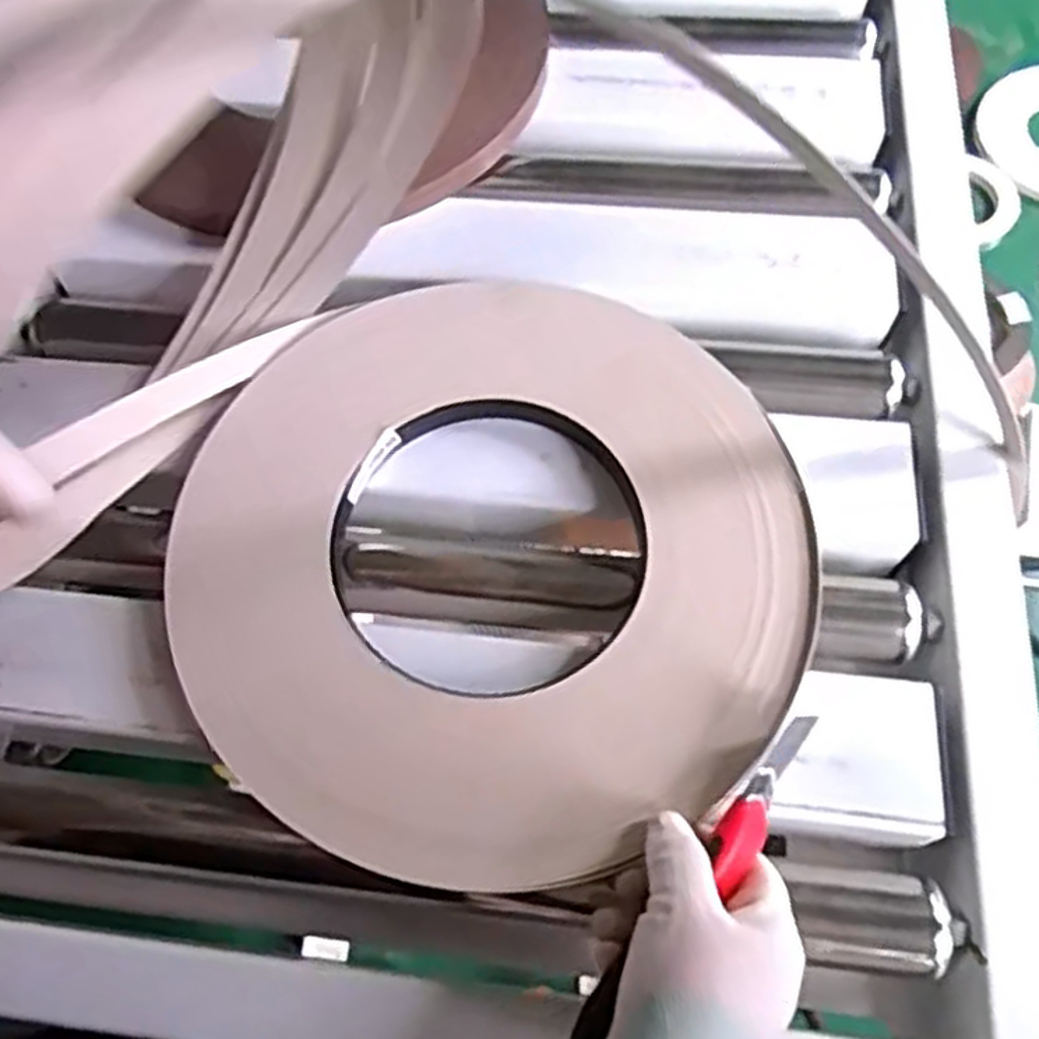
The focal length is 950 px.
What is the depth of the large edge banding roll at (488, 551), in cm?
54.8
